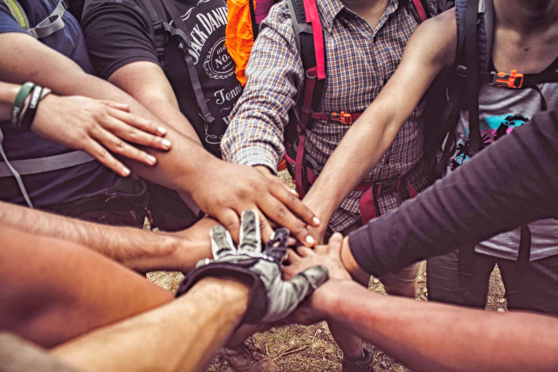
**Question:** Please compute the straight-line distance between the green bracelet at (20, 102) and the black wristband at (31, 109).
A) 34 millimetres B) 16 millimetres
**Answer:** B)

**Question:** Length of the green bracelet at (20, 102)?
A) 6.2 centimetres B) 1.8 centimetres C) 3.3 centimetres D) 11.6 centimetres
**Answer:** A)

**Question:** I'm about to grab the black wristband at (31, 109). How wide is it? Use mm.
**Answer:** 14 millimetres

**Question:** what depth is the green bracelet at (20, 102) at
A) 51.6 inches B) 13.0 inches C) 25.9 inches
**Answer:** C)

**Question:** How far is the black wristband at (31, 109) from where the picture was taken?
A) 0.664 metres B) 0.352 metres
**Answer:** A)

